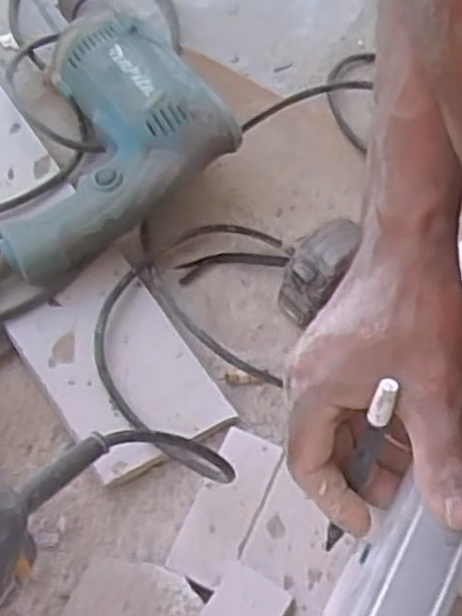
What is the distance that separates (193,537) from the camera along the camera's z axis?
45.7 centimetres

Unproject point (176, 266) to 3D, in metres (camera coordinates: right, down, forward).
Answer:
(-0.041, -0.031, 0.571)

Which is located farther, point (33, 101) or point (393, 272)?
point (33, 101)

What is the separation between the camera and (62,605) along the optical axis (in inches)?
17.02

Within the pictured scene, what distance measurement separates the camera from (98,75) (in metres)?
0.58

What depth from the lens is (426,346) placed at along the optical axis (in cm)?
32.9

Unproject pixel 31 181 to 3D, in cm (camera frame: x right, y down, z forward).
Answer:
(-15.4, -9.7, 58.9)

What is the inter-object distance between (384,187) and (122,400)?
233mm

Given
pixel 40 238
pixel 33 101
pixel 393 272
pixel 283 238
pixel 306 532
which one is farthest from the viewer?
pixel 33 101

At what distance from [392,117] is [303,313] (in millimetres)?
213

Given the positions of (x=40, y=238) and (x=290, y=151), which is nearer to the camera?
(x=40, y=238)

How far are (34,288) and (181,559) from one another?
0.690 feet

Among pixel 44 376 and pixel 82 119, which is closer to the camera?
pixel 44 376

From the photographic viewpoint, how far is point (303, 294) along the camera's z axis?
20.75 inches

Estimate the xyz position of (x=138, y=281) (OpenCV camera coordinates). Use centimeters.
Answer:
(-6.7, -1.9, 54.8)

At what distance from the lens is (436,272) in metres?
0.34

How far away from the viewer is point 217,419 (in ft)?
1.64

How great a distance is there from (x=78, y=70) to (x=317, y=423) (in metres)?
0.38

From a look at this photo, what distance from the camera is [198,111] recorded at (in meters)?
0.56

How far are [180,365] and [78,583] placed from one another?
15.6cm

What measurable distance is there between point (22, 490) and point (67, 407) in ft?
0.53

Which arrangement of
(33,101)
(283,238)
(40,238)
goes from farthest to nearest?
(33,101), (283,238), (40,238)

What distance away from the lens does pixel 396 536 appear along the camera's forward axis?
0.33 meters
